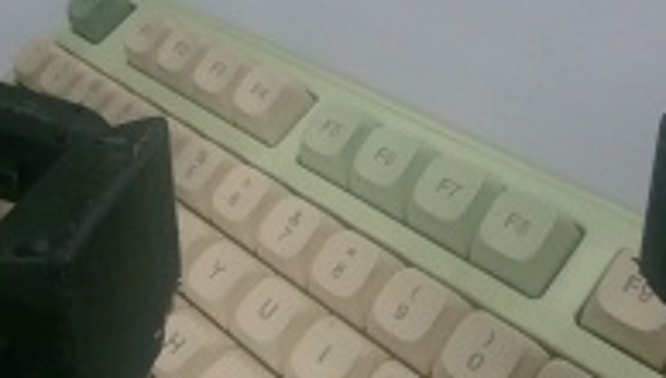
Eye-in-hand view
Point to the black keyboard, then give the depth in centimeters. Not in view.
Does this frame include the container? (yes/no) No.
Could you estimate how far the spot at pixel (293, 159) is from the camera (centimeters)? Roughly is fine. 20
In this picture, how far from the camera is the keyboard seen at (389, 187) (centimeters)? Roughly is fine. 18
